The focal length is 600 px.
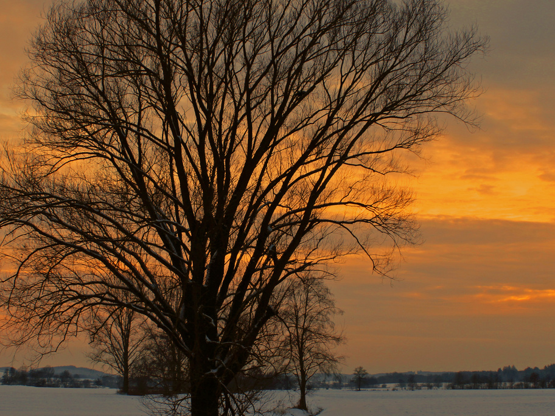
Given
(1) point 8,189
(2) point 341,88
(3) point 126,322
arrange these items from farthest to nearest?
(3) point 126,322
(2) point 341,88
(1) point 8,189

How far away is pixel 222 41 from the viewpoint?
1771 cm

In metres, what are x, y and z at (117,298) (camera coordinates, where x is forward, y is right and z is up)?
(16.99, -4.26, -2.42)

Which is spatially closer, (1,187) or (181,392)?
(1,187)

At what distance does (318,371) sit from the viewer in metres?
49.4

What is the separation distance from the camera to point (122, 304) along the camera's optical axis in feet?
54.3

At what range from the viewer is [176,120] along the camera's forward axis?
17.7 m

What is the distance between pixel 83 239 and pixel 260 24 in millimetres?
7921

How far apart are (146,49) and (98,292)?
22.6 ft

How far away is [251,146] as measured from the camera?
1836 centimetres

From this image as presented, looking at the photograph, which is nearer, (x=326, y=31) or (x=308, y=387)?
(x=326, y=31)

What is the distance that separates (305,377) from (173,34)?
3848 centimetres

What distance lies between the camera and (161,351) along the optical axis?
22.8 metres

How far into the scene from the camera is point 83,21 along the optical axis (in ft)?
57.9

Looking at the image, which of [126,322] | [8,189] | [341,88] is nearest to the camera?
[8,189]

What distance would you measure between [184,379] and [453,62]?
12.6m

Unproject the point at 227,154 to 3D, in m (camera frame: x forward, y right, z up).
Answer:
(18.40, -1.47, 1.65)

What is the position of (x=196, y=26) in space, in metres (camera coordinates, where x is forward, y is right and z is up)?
(17.85, -2.36, 5.38)

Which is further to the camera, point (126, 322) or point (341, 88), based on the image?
point (126, 322)

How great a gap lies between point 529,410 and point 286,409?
2319cm

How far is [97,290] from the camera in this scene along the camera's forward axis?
55.1 ft

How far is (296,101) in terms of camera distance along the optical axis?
17957mm

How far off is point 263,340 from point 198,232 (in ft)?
14.3
